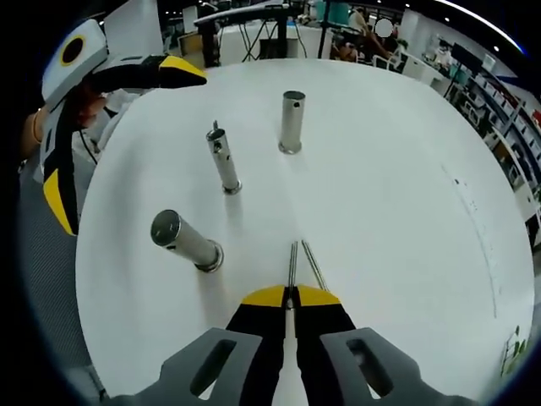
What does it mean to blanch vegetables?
Boil briefly, then cool in ice water
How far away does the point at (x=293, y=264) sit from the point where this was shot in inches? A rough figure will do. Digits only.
5
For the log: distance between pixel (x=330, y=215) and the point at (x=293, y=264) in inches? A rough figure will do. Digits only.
2
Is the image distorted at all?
Yes, fisheye distortion with dark corners
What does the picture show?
A wide-angle view of a white table with three upright metal cylinders and thin metal rods near a black gripper with yellow tips, with a second similar gripper at the left and a busy room behind.
